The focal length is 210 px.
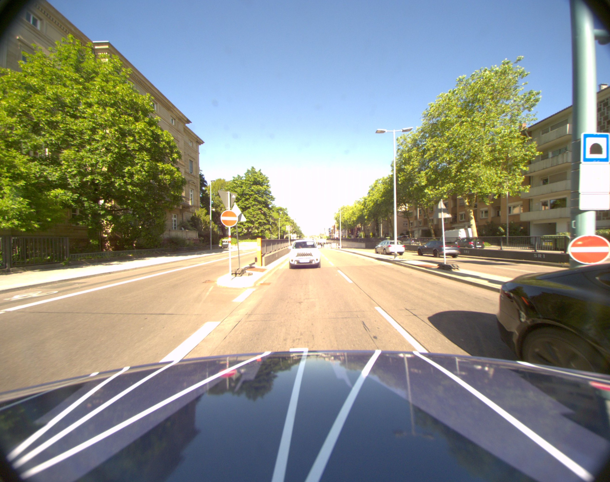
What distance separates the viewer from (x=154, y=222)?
17758mm

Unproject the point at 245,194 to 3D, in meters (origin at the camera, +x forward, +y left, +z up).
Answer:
(38.18, 10.86, 8.66)

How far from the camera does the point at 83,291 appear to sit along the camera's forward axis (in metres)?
7.12

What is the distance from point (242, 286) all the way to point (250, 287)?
27 cm

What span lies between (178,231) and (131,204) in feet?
30.6

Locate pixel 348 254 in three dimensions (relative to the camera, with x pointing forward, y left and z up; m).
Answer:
(22.73, -4.46, -1.12)

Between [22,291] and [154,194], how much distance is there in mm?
9711

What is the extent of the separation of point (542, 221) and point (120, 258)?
42.9 m

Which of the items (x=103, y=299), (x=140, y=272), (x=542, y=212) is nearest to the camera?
(x=103, y=299)

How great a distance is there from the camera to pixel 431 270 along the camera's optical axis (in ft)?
30.4

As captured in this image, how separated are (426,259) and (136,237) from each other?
70.0 ft

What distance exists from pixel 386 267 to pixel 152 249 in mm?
18001

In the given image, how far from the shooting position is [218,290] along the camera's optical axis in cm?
731

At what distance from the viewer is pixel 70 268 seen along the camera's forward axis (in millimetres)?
10898

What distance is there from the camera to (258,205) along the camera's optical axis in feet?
126

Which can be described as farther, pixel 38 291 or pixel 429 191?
pixel 429 191

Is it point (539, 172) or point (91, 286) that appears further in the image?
point (539, 172)

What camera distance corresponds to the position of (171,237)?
20.4 meters

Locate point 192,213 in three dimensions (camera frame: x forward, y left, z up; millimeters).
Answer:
(30454, 16121, 4279)

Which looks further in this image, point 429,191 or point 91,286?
point 429,191

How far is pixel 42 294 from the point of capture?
6739 mm

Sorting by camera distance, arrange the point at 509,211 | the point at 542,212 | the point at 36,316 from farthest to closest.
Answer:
the point at 509,211, the point at 542,212, the point at 36,316

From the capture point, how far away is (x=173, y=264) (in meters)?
14.2
